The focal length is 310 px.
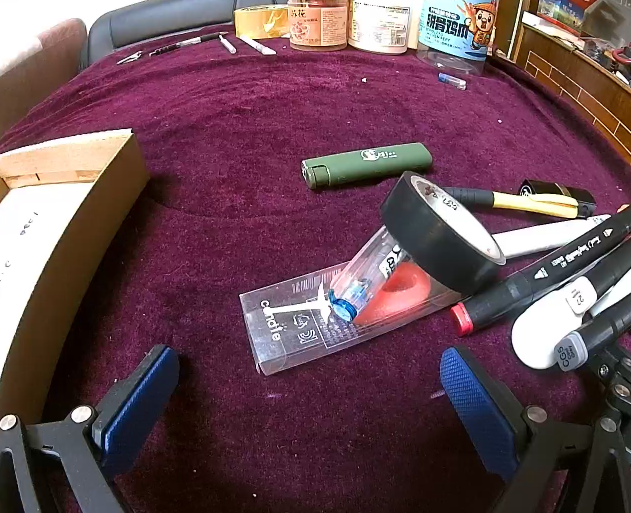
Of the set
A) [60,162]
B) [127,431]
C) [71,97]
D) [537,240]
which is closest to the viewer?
[127,431]

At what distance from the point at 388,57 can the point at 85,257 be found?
39.1 cm

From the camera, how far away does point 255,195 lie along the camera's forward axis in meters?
0.164

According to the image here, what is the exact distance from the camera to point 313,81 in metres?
0.263

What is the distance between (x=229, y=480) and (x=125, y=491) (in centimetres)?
4.4

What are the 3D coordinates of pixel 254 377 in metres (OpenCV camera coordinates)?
(-0.022, 0.044, 0.106)

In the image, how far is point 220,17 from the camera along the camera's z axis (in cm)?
98.2

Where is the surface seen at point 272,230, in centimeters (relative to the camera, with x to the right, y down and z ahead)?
(-2.1, -1.2, 14.7)

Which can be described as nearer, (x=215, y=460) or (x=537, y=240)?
(x=215, y=460)

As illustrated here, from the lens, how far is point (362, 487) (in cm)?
8.2

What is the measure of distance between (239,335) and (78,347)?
0.080m

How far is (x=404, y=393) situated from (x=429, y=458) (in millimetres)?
27

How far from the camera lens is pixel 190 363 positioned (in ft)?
0.351

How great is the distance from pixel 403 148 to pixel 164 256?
0.482ft

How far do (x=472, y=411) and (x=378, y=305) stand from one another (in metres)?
0.050

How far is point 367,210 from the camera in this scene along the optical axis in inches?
6.19

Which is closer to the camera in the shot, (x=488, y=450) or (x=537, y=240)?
(x=488, y=450)

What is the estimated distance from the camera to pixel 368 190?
0.548ft

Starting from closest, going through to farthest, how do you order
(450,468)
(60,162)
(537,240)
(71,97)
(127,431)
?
(127,431)
(450,468)
(537,240)
(60,162)
(71,97)

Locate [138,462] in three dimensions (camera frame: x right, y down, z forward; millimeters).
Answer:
(-65, 76, 81)

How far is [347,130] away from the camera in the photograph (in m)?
0.206

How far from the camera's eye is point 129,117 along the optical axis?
0.232 m

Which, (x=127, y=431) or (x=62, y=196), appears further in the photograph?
(x=62, y=196)
